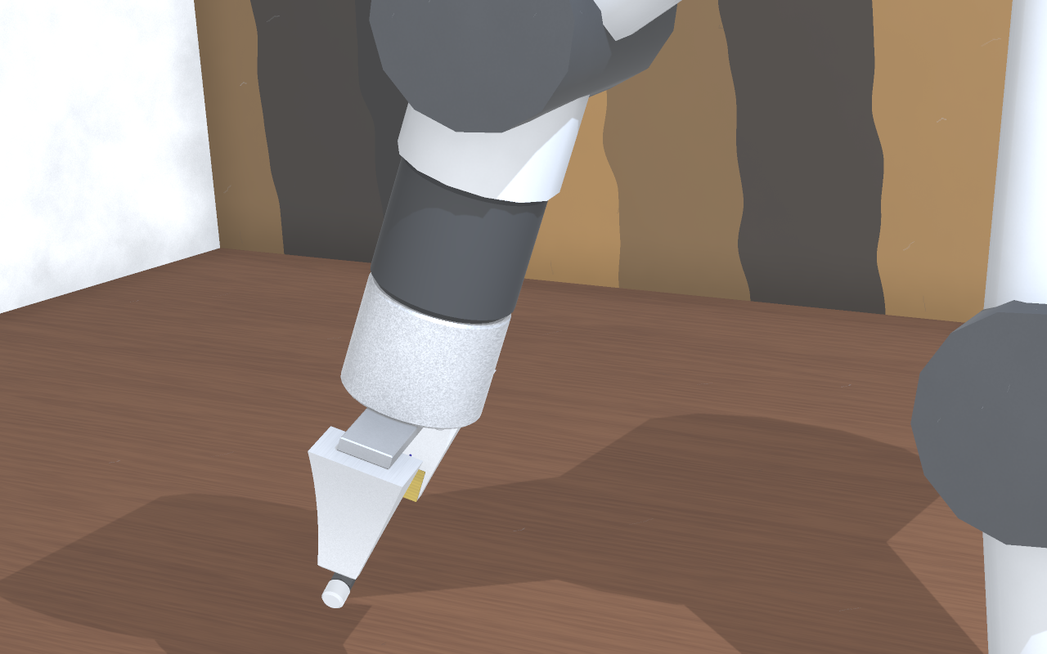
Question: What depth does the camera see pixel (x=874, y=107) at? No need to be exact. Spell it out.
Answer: Six feet

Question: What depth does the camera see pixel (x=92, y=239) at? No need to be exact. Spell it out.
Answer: Seven feet

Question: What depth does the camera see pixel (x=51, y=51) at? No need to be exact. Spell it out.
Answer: Seven feet

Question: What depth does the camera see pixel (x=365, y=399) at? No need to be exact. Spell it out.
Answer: Four feet

